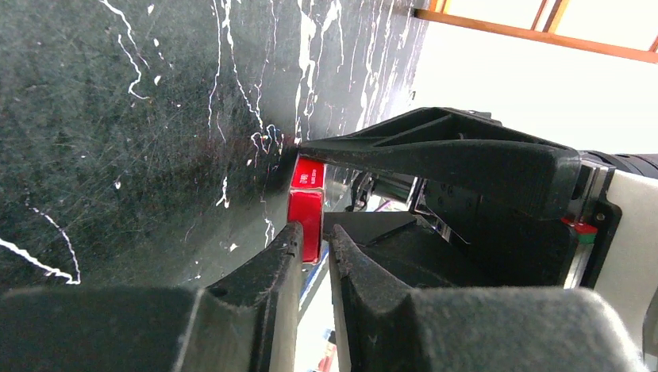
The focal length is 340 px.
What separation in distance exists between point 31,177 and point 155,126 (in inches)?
1.29

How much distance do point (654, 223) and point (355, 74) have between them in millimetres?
205

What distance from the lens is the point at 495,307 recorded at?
0.108ft

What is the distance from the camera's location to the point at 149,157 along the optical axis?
0.311ft

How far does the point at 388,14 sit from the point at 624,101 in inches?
20.79

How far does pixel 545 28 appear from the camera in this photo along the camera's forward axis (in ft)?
1.325

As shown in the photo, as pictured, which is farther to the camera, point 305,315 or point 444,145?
point 305,315

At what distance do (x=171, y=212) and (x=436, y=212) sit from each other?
0.475 ft

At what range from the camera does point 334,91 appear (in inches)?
9.15

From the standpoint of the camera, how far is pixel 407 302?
0.036 m

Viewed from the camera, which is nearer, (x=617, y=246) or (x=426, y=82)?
(x=617, y=246)

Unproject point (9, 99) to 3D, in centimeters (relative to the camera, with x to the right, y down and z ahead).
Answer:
(-5.7, -1.5, 5.9)

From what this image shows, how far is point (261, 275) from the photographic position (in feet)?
0.283

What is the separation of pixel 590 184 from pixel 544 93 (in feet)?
2.013

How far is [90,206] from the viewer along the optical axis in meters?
0.081

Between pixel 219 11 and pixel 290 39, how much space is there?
0.052m

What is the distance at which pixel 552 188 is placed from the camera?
0.108m

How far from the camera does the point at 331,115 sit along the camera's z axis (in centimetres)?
24.5

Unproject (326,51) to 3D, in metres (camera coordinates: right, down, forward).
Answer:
(-0.001, -0.077, 0.196)

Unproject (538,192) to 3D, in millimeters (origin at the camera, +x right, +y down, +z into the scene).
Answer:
(67, 2, 111)

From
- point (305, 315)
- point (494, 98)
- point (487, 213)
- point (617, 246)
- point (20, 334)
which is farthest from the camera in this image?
point (494, 98)

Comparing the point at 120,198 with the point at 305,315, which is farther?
the point at 305,315

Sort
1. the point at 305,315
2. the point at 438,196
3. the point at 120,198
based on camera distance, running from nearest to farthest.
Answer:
1. the point at 120,198
2. the point at 438,196
3. the point at 305,315
